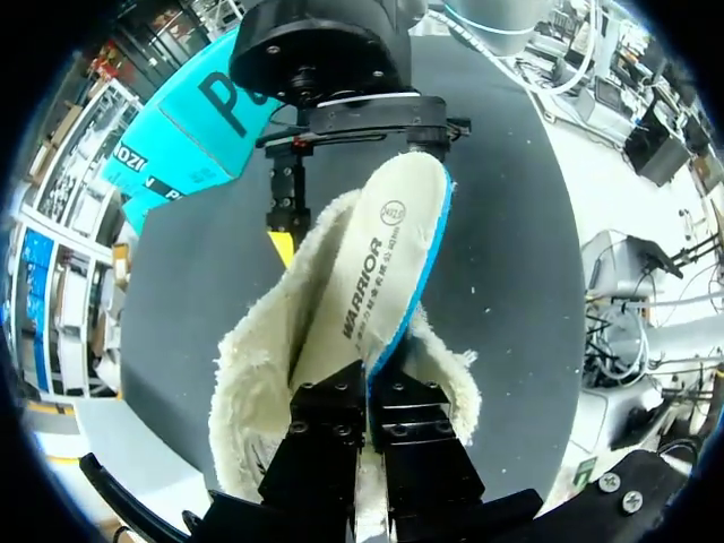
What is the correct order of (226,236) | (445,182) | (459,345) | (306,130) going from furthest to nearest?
(226,236) → (459,345) → (306,130) → (445,182)

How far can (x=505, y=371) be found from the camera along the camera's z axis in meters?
0.15

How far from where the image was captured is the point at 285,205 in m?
0.14

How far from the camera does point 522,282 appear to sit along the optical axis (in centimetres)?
16.0

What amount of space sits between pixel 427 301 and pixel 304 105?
153 millimetres

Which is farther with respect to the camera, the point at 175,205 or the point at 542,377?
the point at 175,205

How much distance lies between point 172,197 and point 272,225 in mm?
301

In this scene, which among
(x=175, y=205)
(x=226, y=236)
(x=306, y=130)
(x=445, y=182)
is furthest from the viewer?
(x=175, y=205)

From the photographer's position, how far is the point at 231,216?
0.23 meters

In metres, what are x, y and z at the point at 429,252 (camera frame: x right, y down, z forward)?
(0.025, -0.010, 0.095)

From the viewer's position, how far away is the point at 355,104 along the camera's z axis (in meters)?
0.10

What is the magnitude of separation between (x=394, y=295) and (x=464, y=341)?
0.295ft

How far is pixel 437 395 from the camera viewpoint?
7.7cm

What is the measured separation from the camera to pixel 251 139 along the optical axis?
10.11 inches

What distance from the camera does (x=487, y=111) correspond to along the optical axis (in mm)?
208

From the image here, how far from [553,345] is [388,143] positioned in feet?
0.78

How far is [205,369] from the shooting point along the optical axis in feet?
0.62

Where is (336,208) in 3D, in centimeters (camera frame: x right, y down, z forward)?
(-2.0, -4.3, 14.5)

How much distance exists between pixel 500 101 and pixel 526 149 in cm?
9.5

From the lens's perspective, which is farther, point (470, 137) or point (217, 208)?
point (217, 208)

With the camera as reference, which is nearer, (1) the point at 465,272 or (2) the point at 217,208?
(1) the point at 465,272

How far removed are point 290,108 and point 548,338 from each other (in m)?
0.40

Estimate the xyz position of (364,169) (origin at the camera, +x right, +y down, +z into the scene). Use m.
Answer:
(-0.003, -0.101, 0.208)
